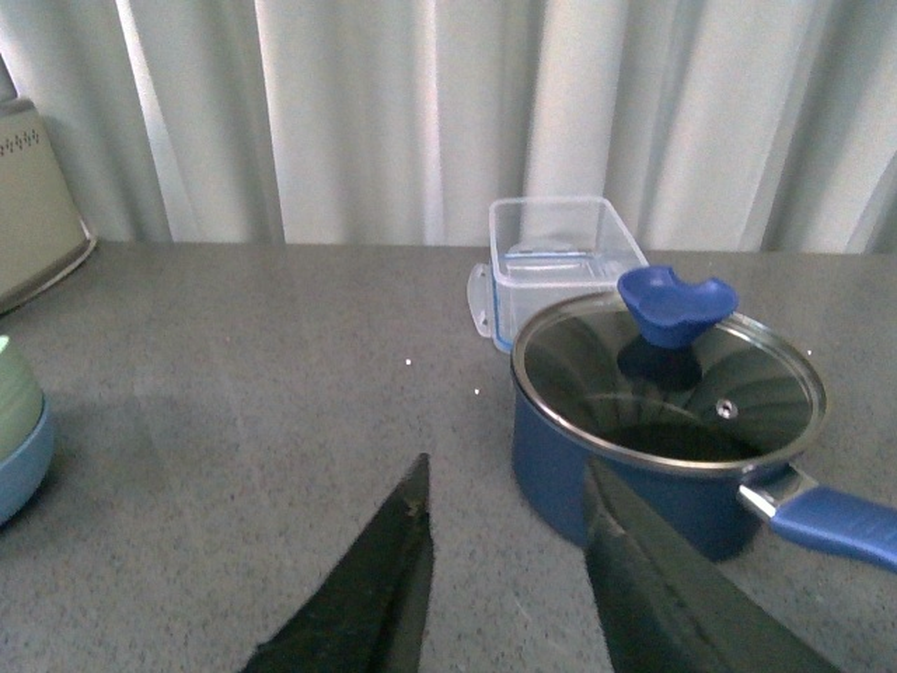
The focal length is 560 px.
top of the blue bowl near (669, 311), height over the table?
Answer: 5.5 inches
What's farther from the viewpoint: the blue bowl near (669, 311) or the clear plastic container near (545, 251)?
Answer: the clear plastic container
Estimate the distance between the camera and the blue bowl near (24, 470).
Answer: 12.7 inches
